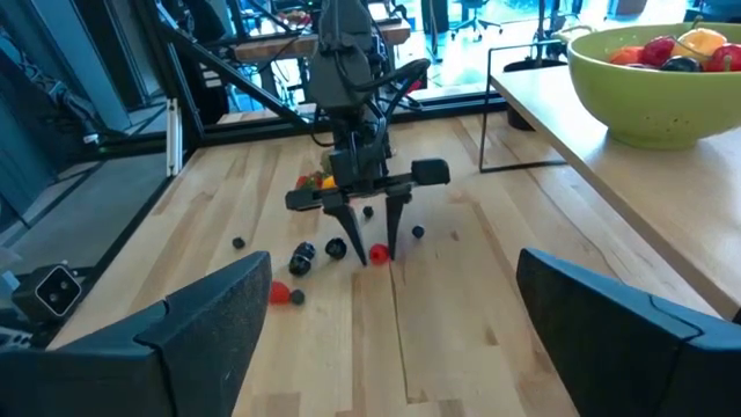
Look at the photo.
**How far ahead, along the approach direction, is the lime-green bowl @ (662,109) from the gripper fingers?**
15.9cm along the approach axis.

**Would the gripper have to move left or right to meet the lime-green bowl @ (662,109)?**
Right, I think.

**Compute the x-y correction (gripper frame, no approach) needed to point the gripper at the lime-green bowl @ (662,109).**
Shift 18.4cm to the right and 3.1cm up.

